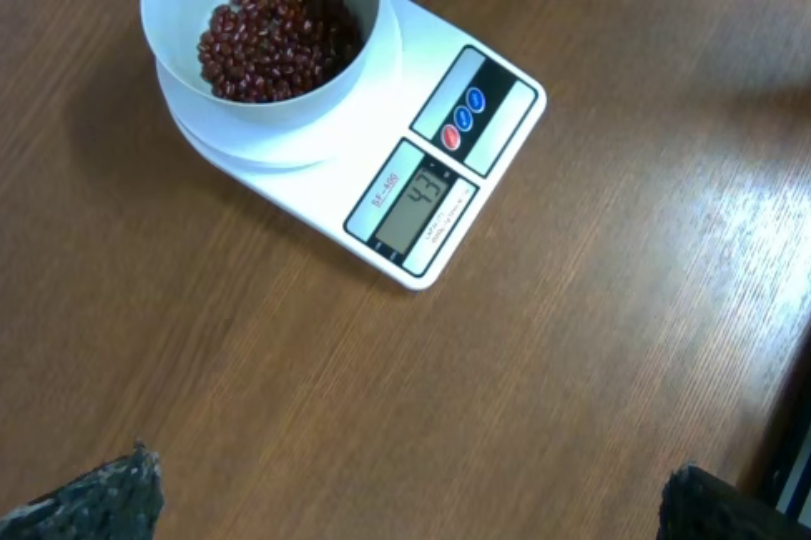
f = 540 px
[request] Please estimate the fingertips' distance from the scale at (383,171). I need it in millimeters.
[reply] It measures 252 mm.
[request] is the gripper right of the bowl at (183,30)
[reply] yes
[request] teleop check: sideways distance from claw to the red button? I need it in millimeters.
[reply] That's 18 mm to the right.
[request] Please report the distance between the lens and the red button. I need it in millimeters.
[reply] 328 mm from the camera.
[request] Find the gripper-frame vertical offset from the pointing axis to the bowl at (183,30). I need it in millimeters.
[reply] The gripper should go 76 mm up.
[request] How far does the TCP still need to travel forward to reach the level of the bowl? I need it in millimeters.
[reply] Roughly 256 mm ahead of the tips.
